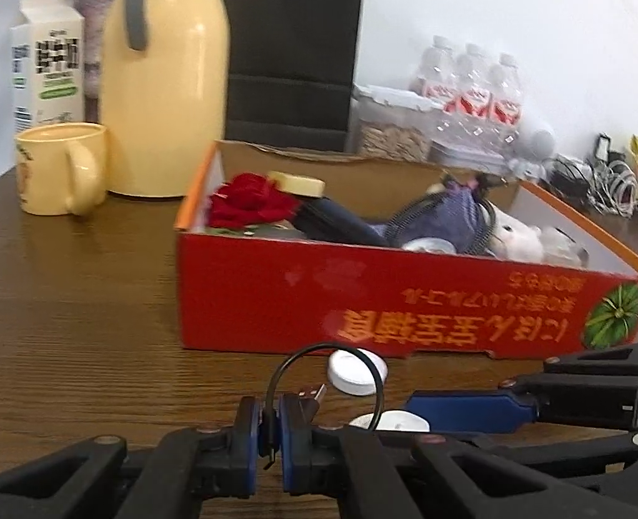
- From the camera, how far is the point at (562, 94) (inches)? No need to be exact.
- The point at (562, 94) sits about 30 inches away.
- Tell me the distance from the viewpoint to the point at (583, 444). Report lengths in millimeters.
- Looks like 116 millimeters.
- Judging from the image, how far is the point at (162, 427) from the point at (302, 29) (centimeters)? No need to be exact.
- Looks like 52 centimeters.
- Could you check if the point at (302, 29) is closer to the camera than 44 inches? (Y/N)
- Y
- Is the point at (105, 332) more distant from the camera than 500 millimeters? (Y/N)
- N
